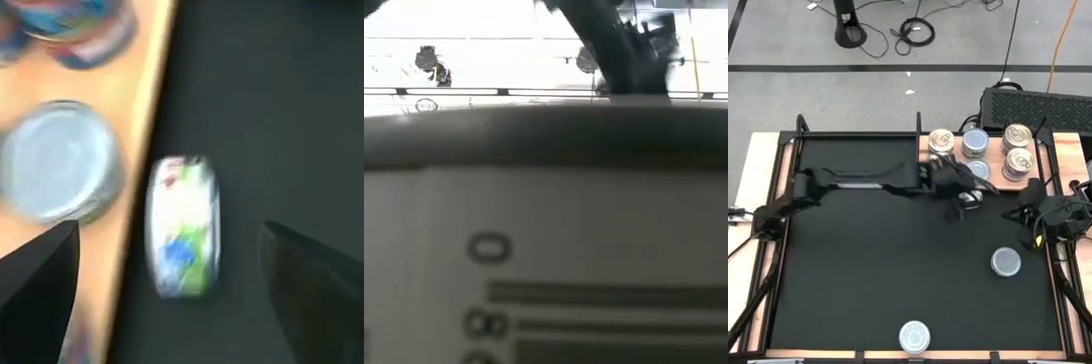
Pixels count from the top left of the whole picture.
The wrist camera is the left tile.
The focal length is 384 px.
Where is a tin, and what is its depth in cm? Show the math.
Location: (182, 241)
Endpoints: (183, 156), (183, 297)
Size in the image = 297 − 156 = 141 px
Real size ≈ 8.2 cm
Depth = focal length × real size ÷ size in the image = 384 × 8.2 ÷ 141 = 22.3 cm
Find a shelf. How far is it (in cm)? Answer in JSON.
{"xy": [138, 115], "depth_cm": 27.2}
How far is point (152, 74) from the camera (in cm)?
28.0
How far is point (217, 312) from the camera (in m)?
0.254
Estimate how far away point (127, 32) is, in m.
0.282
